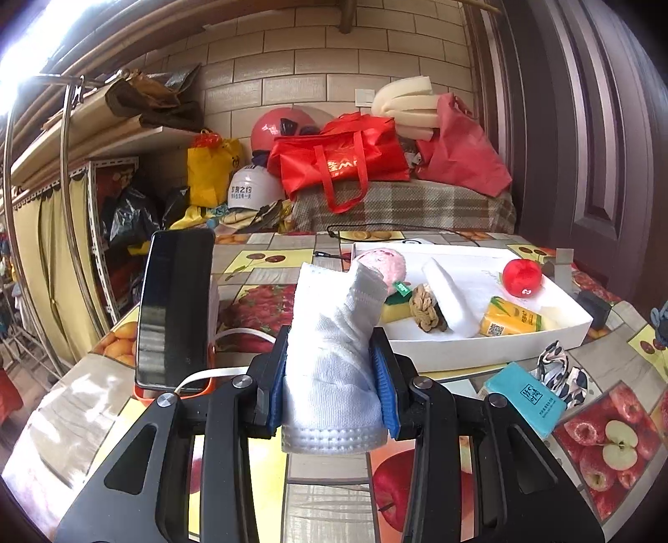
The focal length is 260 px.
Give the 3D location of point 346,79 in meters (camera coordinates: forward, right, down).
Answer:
(0.857, 0.064, -0.813)

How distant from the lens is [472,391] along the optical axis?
7.39 inches

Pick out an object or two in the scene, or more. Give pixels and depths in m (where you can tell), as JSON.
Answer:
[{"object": "phone", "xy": [175, 308], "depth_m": 0.201}, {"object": "small brown knotted rope", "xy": [424, 308]}, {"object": "yellow tissue pack", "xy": [511, 322], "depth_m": 0.227}, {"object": "white rolled cloth", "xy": [449, 296], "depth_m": 0.242}, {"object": "red plush ball", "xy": [522, 277], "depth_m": 0.302}, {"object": "pink plush", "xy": [382, 266]}]

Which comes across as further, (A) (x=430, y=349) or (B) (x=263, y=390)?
(A) (x=430, y=349)

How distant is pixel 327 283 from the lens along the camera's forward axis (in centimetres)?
10.1

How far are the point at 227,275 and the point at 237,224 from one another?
417 mm

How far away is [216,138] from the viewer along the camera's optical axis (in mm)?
726

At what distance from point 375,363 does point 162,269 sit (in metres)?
0.221

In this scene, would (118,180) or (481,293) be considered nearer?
(481,293)

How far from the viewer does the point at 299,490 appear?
118 mm

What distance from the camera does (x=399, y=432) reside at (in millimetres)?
63

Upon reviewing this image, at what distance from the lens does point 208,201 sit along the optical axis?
814 millimetres

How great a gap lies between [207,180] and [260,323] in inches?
27.19

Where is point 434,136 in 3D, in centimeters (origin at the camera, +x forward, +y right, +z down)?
(74.7, 35.8, -47.4)

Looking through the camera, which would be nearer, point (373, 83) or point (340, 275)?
point (340, 275)

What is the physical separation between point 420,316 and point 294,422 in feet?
0.673

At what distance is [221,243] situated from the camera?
1.904 ft

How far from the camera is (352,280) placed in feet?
0.320
